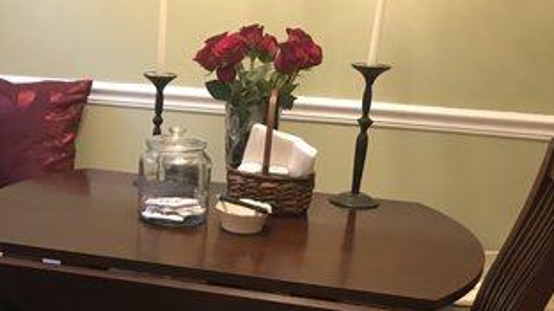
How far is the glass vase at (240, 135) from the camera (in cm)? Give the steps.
Opposite edges: (238, 105), (237, 167)
Physical size: about 14.5 cm
Apparent size = sqrt((238 - 237)^2 + (167 - 105)^2) = 62 px
Focal length: about 800 px
Distance from the camera = focal length * physical size / apparent size = 800 * 14.5 / 62 = 187.1 cm
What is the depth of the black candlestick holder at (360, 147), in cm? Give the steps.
Opposite edges: (367, 62), (354, 209)
Physical size: about 36.1 cm
Apparent size = sqrt((367 - 354)^2 + (209 - 62)^2) = 148 px
Distance from the camera = focal length * physical size / apparent size = 800 * 36.1 / 148 = 195.1 cm
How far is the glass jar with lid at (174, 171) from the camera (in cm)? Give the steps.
Opposite edges: (176, 127), (176, 228)
Physical size: about 22.8 cm
Apparent size = 228 - 127 = 101 px
Distance from the camera = focal length * physical size / apparent size = 800 * 22.8 / 101 = 180.6 cm
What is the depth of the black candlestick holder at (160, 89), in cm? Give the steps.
Opposite edges: (153, 71), (161, 134)
Physical size: about 16.1 cm
Apparent size = sqrt((161 - 153)^2 + (134 - 71)^2) = 64 px
Distance from the camera = focal length * physical size / apparent size = 800 * 16.1 / 64 = 201.3 cm
